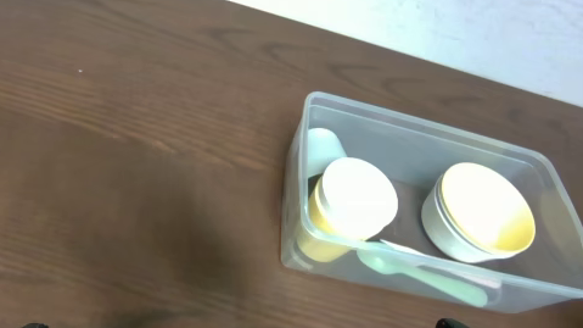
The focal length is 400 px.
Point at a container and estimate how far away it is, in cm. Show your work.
Pixel: (413, 146)
Edges: (429, 296), (466, 132)
Apparent span = sqrt((466 - 429)^2 + (296 - 132)^2) = 168 px
Actual span ≈ 19.5 cm
Distance from the camera = focal length * actual span / apparent span = 400 * 19.5 / 168 = 46.4 cm
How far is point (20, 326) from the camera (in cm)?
33.7
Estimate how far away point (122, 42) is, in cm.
55.0
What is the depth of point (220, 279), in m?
0.40
